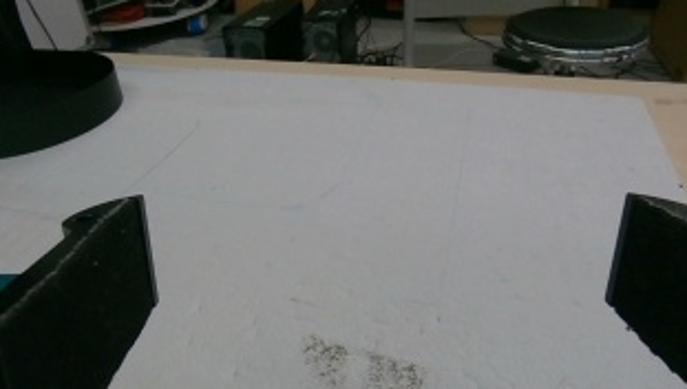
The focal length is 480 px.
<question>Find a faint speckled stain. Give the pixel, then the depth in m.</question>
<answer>x=363, y=363, 0.191 m</answer>
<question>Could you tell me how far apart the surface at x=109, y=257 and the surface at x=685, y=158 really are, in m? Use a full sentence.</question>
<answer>The actual distance between the surface at x=109, y=257 and the surface at x=685, y=158 is close to 0.381 m.</answer>
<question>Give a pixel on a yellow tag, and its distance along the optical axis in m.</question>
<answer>I can't tell, because I don't see any yellow tag.</answer>
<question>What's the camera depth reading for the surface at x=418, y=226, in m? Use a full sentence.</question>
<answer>The surface at x=418, y=226 appears at a camera distance of 0.260 m.</answer>
